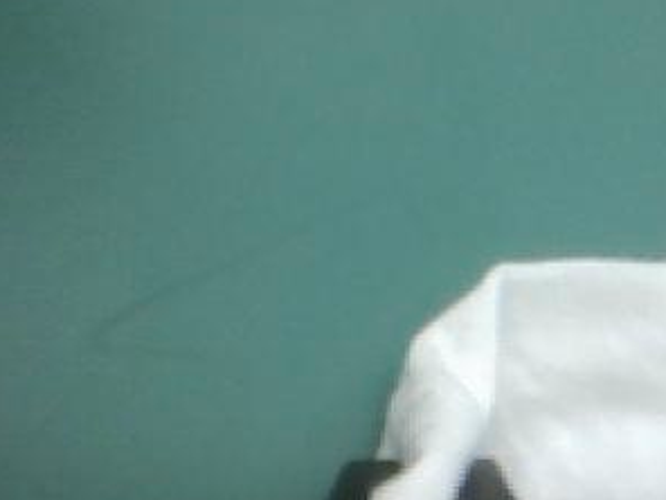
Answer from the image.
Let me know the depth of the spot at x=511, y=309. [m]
It's roughly 0.136 meters from the lens.
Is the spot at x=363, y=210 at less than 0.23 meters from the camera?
Yes.
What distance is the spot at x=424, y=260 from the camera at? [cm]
Around 14.2 centimeters.
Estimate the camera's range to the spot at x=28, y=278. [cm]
The spot at x=28, y=278 sits about 14.1 centimeters away.
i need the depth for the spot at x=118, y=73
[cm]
Around 15.1 centimeters.
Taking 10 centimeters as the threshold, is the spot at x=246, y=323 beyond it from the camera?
Yes.
